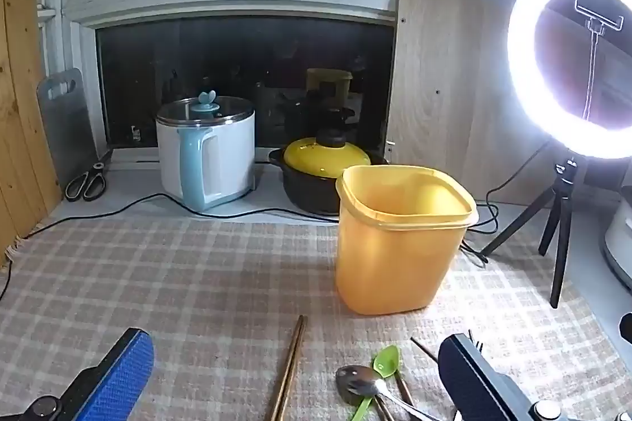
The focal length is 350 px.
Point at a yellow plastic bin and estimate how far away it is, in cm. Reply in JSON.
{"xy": [396, 241], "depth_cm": 31.8}
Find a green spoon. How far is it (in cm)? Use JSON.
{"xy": [356, 419], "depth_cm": 28.0}
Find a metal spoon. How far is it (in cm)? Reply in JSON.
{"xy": [356, 382], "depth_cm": 31.3}
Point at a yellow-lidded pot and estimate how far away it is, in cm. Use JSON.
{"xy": [325, 167], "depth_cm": 52.0}
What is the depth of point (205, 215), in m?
0.546
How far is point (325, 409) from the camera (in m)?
0.294
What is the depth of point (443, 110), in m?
0.575
